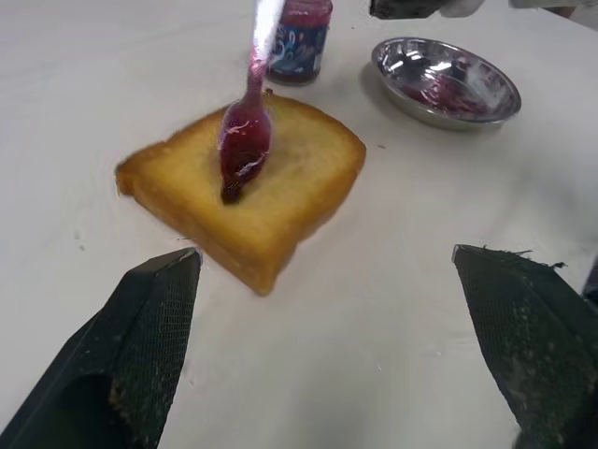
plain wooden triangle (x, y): not found
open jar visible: Y
